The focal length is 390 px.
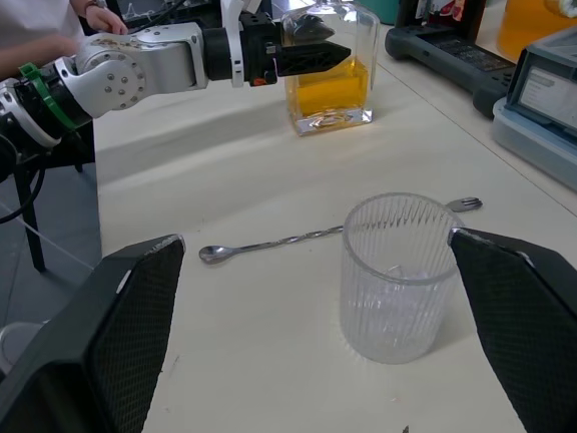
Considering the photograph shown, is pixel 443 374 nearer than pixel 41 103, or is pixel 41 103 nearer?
pixel 443 374

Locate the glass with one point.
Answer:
(399,276)

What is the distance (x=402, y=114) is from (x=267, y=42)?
18.9cm

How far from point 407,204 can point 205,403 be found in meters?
0.177

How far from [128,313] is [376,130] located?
41.7cm

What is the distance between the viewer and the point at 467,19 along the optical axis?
1.749 ft

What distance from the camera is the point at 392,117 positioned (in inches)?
18.26

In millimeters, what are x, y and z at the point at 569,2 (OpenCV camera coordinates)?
(258, -196, 363)

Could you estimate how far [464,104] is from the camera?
0.471 m

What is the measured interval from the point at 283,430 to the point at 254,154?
27.7 centimetres

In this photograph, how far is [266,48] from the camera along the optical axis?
367 millimetres

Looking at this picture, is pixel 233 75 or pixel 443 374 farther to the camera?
pixel 233 75

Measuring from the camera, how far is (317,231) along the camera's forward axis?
0.348m

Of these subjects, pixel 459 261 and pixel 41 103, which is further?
pixel 41 103

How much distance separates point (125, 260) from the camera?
73mm

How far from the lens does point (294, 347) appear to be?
0.899ft

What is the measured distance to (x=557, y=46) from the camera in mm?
362

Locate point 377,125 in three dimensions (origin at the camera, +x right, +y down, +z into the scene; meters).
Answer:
(0.102, -0.104, 0.454)
